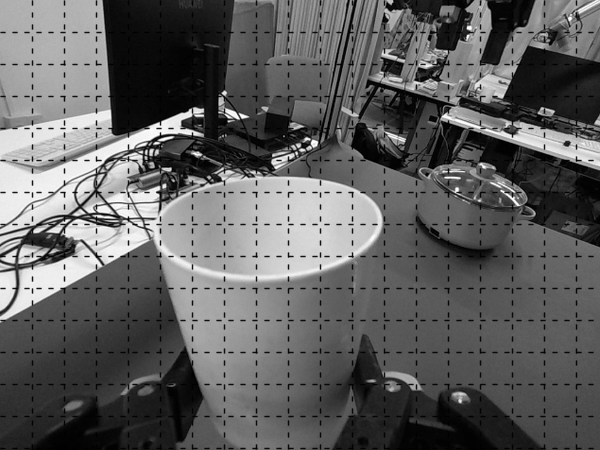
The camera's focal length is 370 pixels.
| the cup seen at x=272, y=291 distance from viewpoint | 84 millimetres |
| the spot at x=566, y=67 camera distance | 2034 millimetres |
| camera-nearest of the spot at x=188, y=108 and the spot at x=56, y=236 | the spot at x=56, y=236 |
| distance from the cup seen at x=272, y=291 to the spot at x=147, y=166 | 979 millimetres |
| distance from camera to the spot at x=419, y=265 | 842 millimetres |
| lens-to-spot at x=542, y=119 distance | 2158 millimetres |
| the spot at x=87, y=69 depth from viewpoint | 2222 millimetres |
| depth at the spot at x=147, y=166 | 965 millimetres |
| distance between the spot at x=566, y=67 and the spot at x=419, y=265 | 1964 millimetres |
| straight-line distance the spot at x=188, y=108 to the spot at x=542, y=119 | 2112 millimetres |
